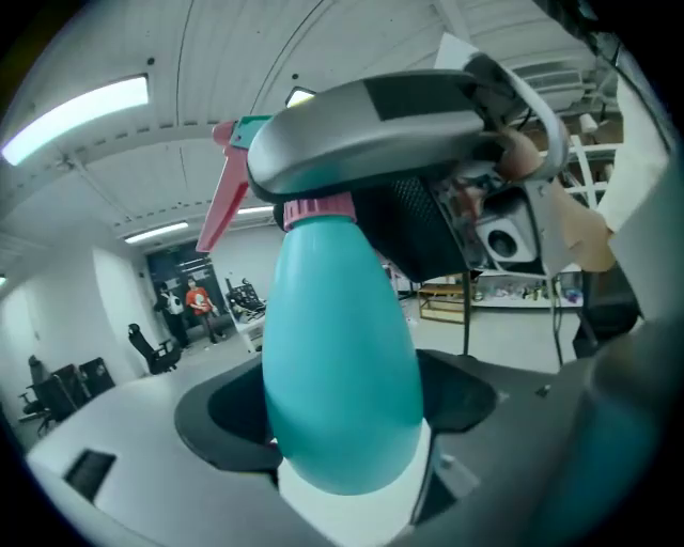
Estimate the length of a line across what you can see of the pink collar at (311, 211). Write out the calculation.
Actual span ≈ 4.0 cm
Edge pixels: (282, 216), (354, 206)
Span in the image = √((354 − 282)² + (216 − 206)²) = 73 px
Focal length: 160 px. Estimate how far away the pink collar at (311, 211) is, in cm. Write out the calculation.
Depth = focal length × actual span / span in the image = 160 × 4.0 / 73 = 8.8 cm
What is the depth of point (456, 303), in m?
2.185
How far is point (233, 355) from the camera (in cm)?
259.1
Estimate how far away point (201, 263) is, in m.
3.979
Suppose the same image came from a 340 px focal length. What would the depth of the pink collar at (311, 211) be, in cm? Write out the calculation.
Depth = focal length × actual span / span in the image = 340 × 4.0 / 73 = 18.6 cm
